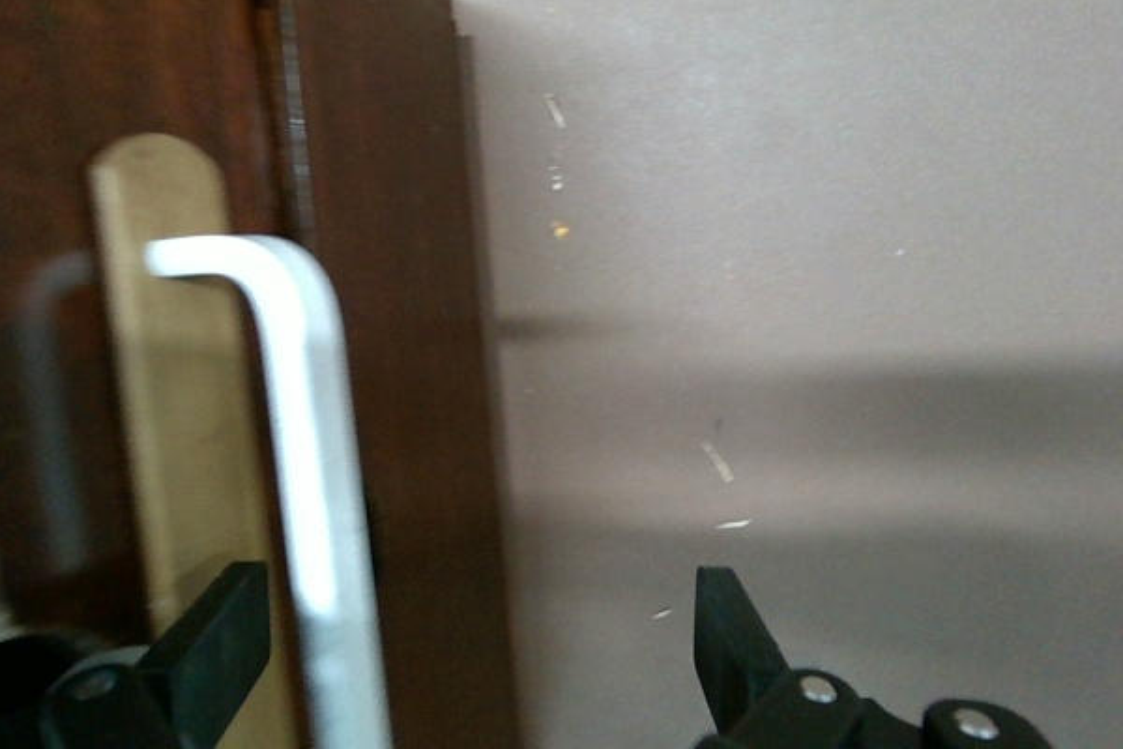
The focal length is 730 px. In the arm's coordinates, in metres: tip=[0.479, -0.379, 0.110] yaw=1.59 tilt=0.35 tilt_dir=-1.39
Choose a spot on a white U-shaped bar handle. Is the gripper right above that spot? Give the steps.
White U-shaped bar handle: at (281, 279)
Where the gripper would land: (609, 428)
Offset right in the image ≈ -0.023 m
Offset up in the image ≈ 0.071 m
Image right, in the arm's axes = (cos(yaw), sin(yaw)) = (cos(1.59), sin(1.59)) = (-0.019, 1.000)
Image up, in the arm's axes = (-sin(yaw), cos(yaw)) = (-1.000, -0.019)
Move = offset right × image right + offset up × image up = -0.023 × (-0.019, 1.000) + 0.071 × (-1.000, -0.019) = (-0.071, -0.024) m
New position = tip + move = (0.479, -0.379) + (-0.071, -0.024) = (0.408, -0.403) m
Length of the move = √((-0.071)² + (-0.024)²) = 0.075 m
Lined up (within 0.02 m)? 0.075 ≥ 0.02, so no
